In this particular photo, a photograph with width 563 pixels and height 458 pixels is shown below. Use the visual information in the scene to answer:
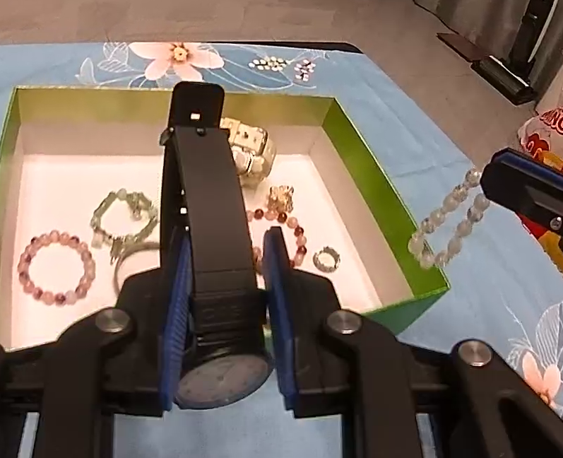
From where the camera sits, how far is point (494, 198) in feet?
0.559

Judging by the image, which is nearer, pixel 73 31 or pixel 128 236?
pixel 128 236

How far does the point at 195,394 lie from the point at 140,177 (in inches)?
9.92

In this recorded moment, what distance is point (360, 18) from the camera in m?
1.924

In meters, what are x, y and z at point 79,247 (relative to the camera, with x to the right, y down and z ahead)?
(-0.139, 0.018, 0.281)

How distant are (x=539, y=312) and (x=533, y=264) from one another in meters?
0.066

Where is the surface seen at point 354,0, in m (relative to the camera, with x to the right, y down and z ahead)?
(0.425, -1.191, 2.065)

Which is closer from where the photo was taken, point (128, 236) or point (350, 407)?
point (350, 407)

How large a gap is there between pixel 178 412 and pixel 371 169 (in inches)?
8.89

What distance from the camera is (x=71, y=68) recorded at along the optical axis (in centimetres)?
39.6

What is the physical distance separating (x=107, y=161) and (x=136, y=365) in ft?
0.975

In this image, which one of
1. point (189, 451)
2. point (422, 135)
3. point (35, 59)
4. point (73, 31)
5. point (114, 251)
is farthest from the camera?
point (73, 31)

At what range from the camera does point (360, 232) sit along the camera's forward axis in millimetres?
358

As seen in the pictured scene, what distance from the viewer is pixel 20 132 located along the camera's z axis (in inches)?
11.28

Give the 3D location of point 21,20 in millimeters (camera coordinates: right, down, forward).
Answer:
(-864, -659, 1129)

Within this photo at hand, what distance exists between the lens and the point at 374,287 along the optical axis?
1.133 ft

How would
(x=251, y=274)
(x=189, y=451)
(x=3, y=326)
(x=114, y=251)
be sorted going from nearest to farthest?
(x=251, y=274) < (x=3, y=326) < (x=189, y=451) < (x=114, y=251)

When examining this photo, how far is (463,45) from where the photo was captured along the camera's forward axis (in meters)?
2.063

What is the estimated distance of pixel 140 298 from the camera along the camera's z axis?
0.092 metres

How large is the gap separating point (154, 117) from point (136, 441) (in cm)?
23.9

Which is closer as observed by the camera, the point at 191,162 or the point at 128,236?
the point at 191,162

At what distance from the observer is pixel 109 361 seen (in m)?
0.075

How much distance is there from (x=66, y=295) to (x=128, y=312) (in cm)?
20.7
